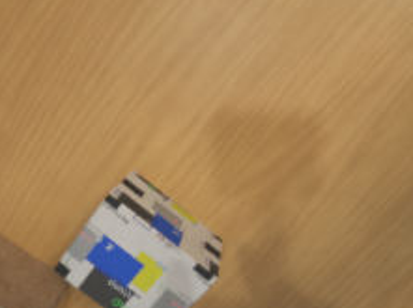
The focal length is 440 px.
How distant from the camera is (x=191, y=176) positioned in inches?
9.18

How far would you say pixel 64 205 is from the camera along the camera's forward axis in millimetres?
241

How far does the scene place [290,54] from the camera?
218 millimetres

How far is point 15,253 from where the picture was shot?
0.789ft

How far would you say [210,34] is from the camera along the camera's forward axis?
219 mm

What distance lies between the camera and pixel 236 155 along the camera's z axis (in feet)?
0.753

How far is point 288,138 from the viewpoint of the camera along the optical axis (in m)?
0.226

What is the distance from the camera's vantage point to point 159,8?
21.9 cm
